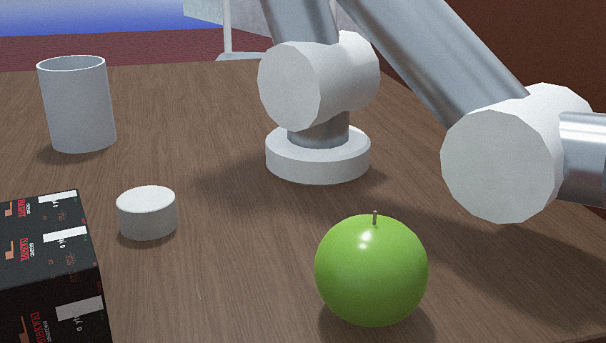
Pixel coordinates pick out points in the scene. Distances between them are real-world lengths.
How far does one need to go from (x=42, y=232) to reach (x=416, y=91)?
12.42 inches

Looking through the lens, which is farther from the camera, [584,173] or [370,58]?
[370,58]

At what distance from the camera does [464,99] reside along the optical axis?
438mm

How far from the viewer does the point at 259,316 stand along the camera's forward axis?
400 mm

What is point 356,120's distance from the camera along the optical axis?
781 mm

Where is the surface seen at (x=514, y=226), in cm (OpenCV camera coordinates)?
(20.3, 5.3, 51.8)

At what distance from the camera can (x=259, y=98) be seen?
867mm

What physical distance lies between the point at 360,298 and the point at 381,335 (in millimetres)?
48

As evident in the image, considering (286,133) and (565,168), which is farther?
(286,133)

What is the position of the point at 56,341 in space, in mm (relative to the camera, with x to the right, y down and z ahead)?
(-152, 105, 335)

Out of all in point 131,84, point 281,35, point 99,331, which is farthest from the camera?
point 131,84

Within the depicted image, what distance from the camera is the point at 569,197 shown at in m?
0.411

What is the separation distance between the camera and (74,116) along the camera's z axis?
2.118 ft

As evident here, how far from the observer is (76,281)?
32.5 centimetres

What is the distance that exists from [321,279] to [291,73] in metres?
0.252

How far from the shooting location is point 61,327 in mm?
333

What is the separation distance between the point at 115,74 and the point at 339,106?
0.577 meters

